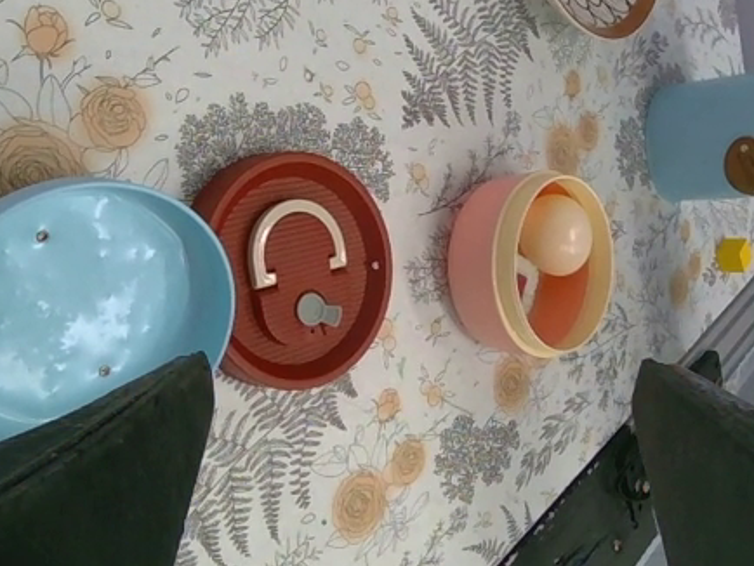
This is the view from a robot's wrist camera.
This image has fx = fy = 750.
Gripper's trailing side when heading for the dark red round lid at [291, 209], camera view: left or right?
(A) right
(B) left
A
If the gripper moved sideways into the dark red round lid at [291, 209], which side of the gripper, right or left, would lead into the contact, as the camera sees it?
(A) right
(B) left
B
